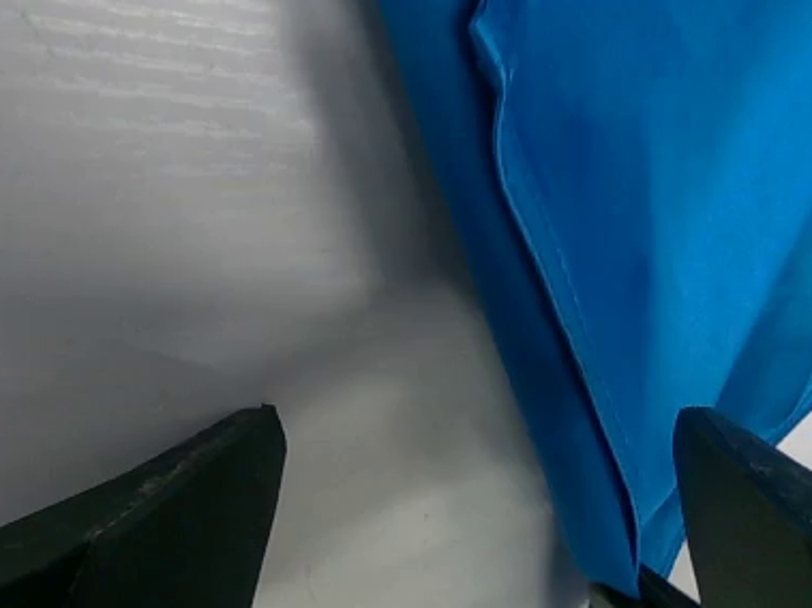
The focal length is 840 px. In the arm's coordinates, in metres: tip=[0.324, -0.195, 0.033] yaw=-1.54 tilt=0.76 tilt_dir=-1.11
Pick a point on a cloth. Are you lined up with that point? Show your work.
Cloth: pixel (699, 33)
Spot straight below the gripper: (390, 354)
Offset right in the picture: about 0.080 m
Offset up in the picture: about 0.049 m
Picture right, in the arm's axes = (cos(yaw), sin(yaw)) = (cos(-1.54), sin(-1.54)) = (0.031, -1.000)
Picture up, in the arm's axes = (-sin(yaw), cos(yaw)) = (1.000, 0.031)
Move = offset right * picture right + offset up * picture up = 0.080 * (0.031, -1.000) + 0.049 * (1.000, 0.031) = (0.051, -0.078) m
Goal = tip + move = (0.324, -0.195) + (0.051, -0.078) = (0.375, -0.273) m
Length of the move = sqrt(0.051^2 + (-0.078)^2) = 0.093 m
Lined up (within 0.02 m)? 0.093 >= 0.02, so no
